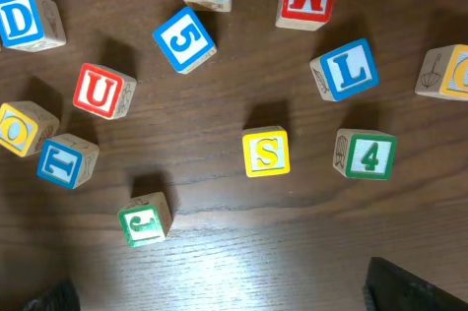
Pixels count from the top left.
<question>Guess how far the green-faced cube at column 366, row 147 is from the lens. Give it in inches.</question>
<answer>8.3</answer>
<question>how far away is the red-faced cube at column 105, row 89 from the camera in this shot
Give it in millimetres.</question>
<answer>216</answer>
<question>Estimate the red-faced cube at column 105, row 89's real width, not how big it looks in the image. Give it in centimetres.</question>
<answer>3.7</answer>
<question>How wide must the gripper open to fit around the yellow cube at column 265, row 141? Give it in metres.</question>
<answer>0.029</answer>
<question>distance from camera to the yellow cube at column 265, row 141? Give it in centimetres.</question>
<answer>21.6</answer>
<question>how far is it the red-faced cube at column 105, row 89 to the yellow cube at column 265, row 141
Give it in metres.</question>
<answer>0.114</answer>
